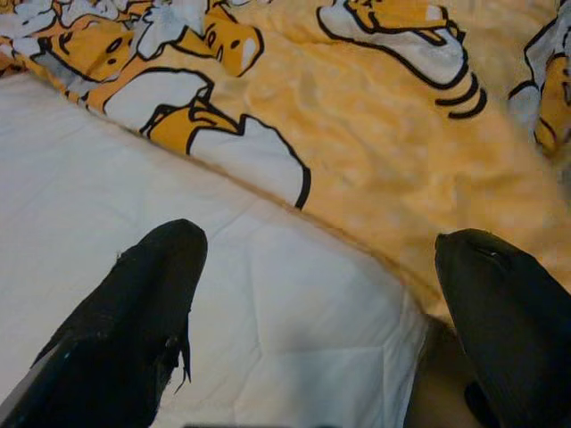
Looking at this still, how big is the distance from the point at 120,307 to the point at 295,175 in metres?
0.238

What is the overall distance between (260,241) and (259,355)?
85mm

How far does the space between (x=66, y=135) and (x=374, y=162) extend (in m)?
0.350

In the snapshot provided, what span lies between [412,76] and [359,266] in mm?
175

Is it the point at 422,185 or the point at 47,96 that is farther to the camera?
the point at 47,96

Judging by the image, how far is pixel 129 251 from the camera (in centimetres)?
8.0

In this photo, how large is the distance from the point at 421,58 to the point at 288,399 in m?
0.292

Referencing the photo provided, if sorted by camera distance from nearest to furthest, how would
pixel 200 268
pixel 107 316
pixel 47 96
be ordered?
1. pixel 107 316
2. pixel 200 268
3. pixel 47 96

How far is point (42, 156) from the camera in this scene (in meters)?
0.401

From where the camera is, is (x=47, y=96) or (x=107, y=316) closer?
(x=107, y=316)

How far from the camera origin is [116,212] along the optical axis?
0.328 meters

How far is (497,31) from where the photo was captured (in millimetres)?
375

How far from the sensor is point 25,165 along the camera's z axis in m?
0.397

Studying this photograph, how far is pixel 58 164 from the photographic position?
386 mm

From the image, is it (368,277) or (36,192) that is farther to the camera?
(36,192)

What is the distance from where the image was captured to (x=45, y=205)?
35.1 cm

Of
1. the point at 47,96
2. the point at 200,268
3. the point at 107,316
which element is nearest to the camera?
the point at 107,316

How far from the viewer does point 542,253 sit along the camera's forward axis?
27.1 centimetres

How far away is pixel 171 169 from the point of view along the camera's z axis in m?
0.348

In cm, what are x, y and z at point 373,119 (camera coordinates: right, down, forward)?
(7.4, -8.4, 32.0)

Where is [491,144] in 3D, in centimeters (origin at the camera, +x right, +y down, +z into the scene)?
(16.0, -5.7, 28.9)

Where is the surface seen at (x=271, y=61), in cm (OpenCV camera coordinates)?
(-1.8, -16.1, 37.8)

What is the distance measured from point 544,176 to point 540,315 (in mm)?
264
